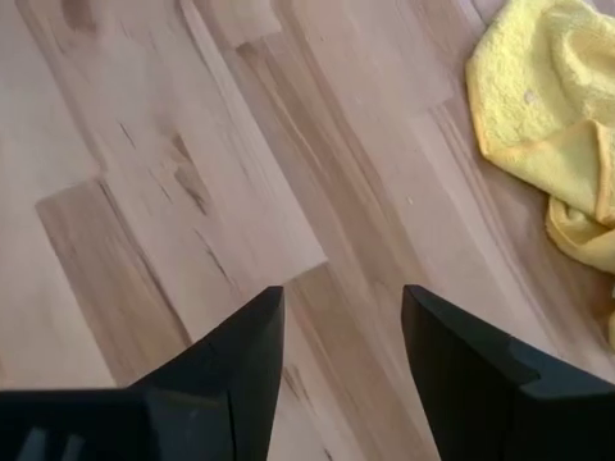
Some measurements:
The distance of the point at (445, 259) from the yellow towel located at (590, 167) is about 4 inches.
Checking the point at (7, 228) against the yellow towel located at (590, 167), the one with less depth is the point at (7, 228).
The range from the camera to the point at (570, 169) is 10 inches.
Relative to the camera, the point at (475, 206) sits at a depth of 10 inches.
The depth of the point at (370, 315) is 9 inches.
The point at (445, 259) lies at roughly 10 inches from the camera.
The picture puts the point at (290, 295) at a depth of 9 inches.
